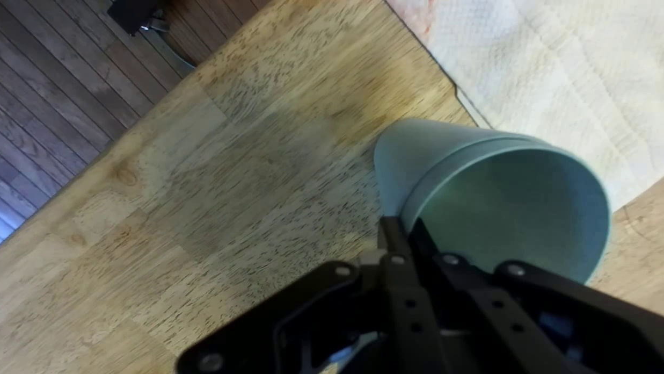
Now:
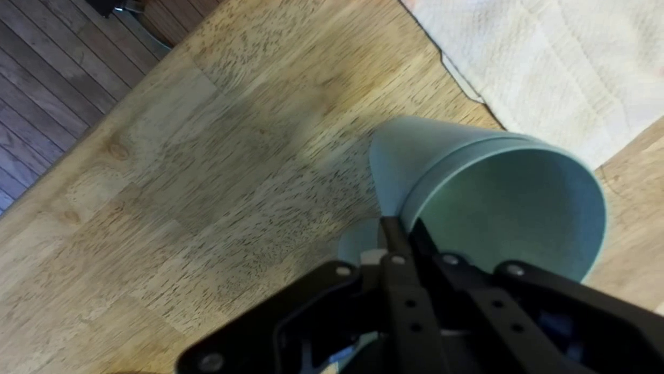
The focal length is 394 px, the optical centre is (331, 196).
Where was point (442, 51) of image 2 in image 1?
[456, 86]
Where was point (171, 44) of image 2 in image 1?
[194, 62]
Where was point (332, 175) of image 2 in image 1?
[340, 207]
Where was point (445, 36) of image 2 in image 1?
[460, 70]
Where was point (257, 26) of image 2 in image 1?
[269, 57]
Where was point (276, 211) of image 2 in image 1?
[282, 242]
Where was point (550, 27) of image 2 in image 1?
[570, 63]
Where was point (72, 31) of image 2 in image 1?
[100, 48]
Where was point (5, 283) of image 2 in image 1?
[10, 303]
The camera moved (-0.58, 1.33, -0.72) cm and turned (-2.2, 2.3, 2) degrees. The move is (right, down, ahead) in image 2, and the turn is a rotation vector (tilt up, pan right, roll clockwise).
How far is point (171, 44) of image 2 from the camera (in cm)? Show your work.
Same point in image 1: (194, 62)
Lens distortion: small
Corrected for the turn = (194, 62) rotated by (2.2, -2.3, -2) degrees = (169, 48)
Disparity in y = 48 - 44 = 4 px, too small to triangulate
Depth: about 110.9 cm
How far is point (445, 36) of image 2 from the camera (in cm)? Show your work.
Same point in image 1: (460, 70)
Lens distortion: small
Corrected for the turn = (460, 70) rotated by (2.2, -2.3, -2) degrees = (440, 51)
Disparity in y = 51 - 36 = 15 px
Pixels from centre = 51 - 196 = -145 px
Depth = (focal length * move down - pixels from centre * move ahead) / disparity = (394 * 1.33 - (-145) * (-0.72)) / 15 = (524.02 - 104.4) / 15 = 419.62 / 15 = 28.0 cm
